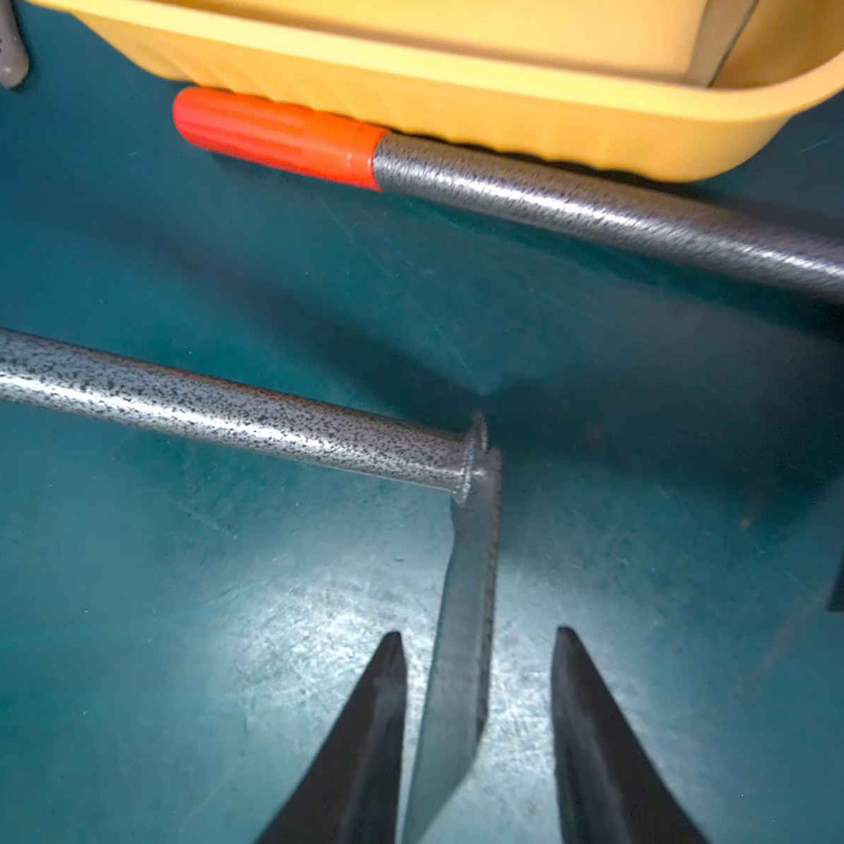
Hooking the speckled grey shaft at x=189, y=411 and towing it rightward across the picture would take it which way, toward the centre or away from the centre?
Toward the centre
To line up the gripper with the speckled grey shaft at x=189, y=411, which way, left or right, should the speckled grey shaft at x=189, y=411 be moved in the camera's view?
Right
